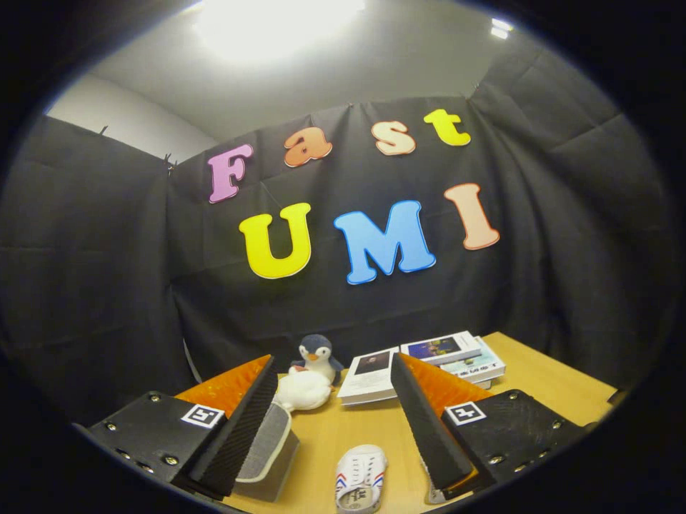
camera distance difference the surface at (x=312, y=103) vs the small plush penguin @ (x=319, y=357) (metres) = 1.017
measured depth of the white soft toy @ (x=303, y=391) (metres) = 0.513
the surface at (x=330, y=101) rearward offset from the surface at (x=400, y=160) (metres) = 0.743
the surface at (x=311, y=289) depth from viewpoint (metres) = 0.922
